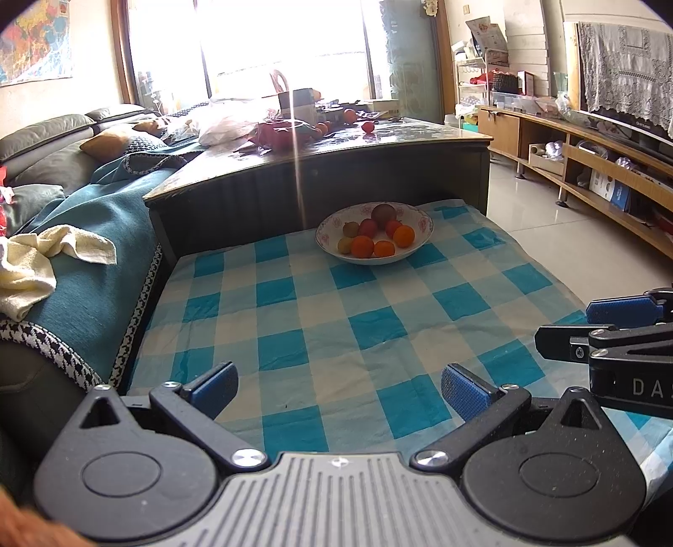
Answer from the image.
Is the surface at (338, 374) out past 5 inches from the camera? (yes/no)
yes
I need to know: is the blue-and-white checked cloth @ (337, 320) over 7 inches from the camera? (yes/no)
yes
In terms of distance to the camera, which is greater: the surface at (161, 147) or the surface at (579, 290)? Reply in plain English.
Between the surface at (161, 147) and the surface at (579, 290), the object deeper in the scene is the surface at (161, 147).
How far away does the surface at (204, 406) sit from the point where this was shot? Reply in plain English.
The depth of the surface at (204, 406) is 4.1 inches.
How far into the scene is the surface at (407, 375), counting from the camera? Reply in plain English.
The depth at the surface at (407, 375) is 11.3 inches.
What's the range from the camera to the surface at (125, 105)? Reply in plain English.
The picture puts the surface at (125, 105) at a depth of 60.0 inches.
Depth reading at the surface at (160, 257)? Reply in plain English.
The distance from the camera to the surface at (160, 257) is 19.2 inches.
